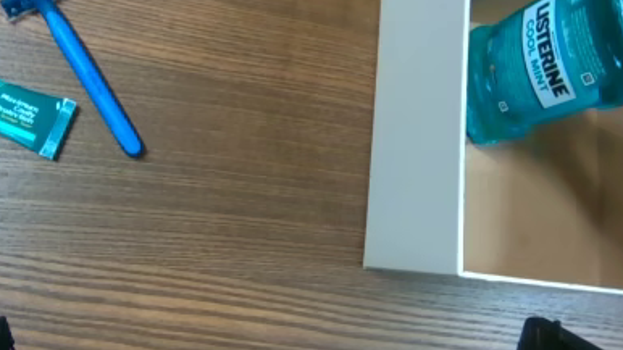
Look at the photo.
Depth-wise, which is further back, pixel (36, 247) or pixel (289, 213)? pixel (289, 213)
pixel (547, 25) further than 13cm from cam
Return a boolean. true
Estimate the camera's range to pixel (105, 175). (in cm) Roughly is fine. ~29cm
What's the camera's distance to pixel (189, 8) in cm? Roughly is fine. ~32cm
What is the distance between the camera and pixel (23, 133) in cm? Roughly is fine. ~27cm
